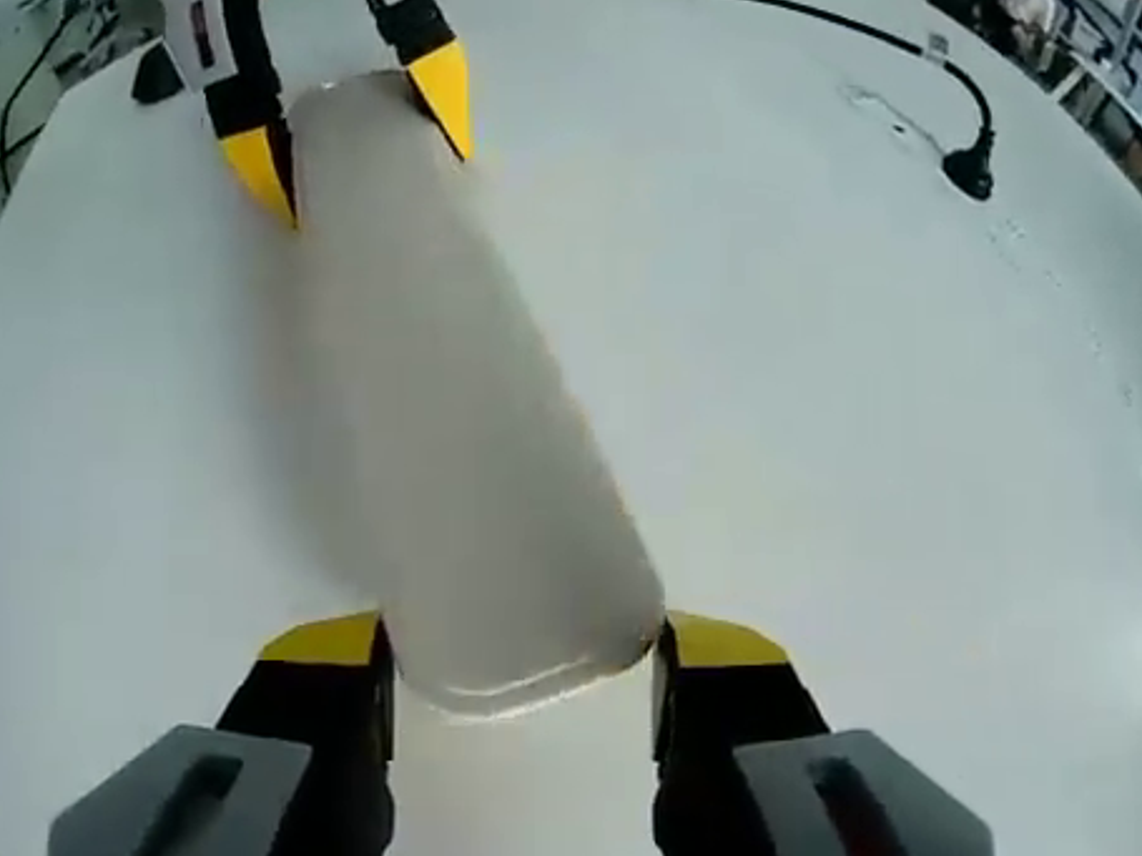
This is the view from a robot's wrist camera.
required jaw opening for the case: 2.1 inches
